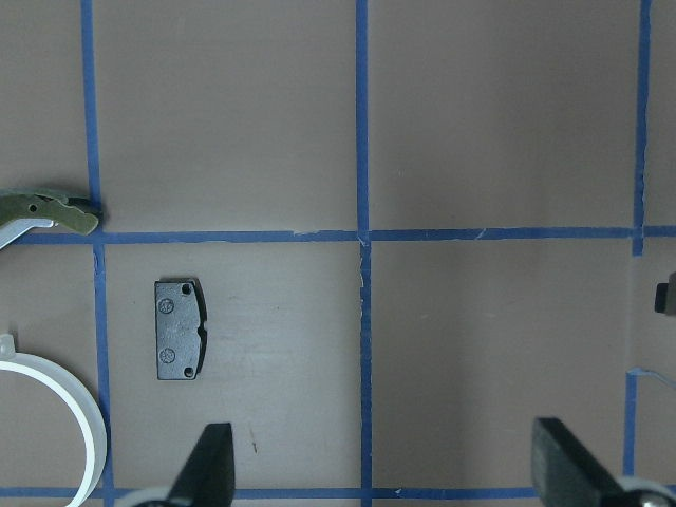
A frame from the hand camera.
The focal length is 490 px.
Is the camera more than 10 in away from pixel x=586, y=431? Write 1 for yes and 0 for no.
1

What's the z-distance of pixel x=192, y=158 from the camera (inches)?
17.1 in

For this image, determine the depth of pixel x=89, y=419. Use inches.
17.0 in

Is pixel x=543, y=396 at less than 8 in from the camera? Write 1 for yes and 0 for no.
0

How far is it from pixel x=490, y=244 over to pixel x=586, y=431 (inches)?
7.7 in

